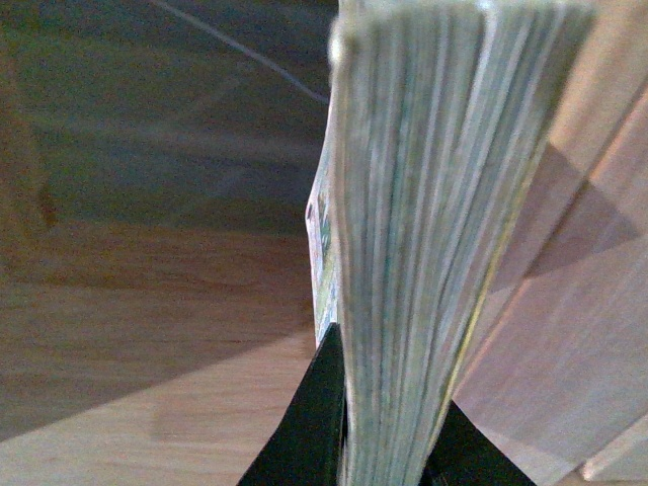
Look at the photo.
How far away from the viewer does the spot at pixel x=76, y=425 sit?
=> The camera is 28.2 cm from the spot at pixel x=76, y=425.
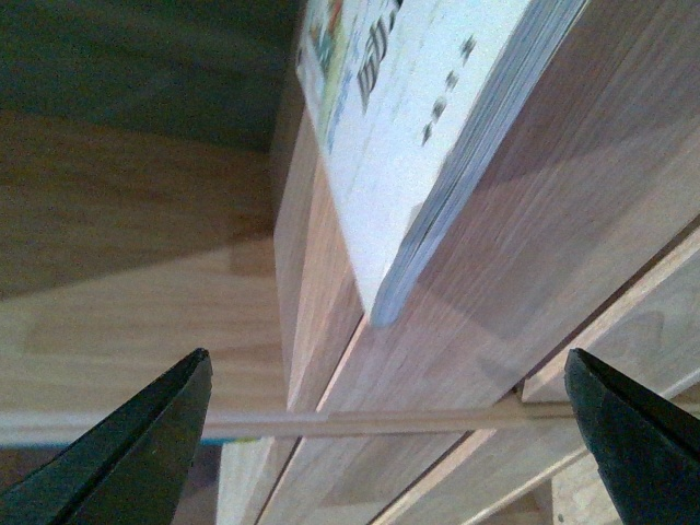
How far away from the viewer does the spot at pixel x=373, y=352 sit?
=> The camera is 22.4 cm from the spot at pixel x=373, y=352.
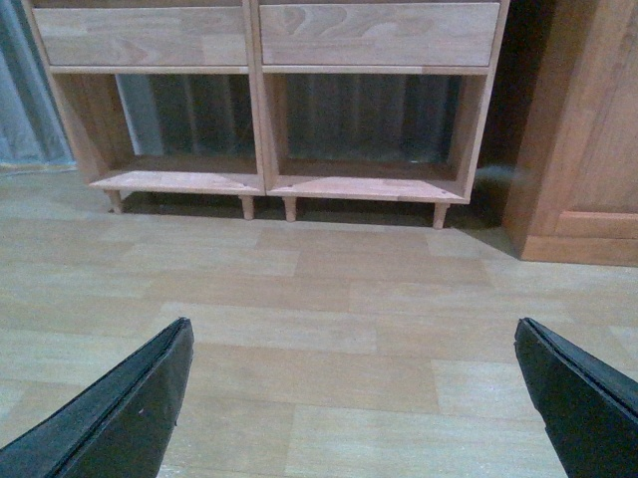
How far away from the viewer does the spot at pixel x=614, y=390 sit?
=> The camera is 7.3 cm from the spot at pixel x=614, y=390.
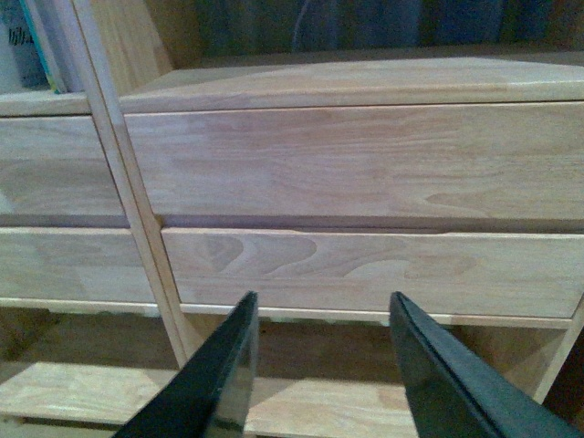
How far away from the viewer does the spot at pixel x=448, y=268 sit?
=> The camera is 45.4 cm from the spot at pixel x=448, y=268.
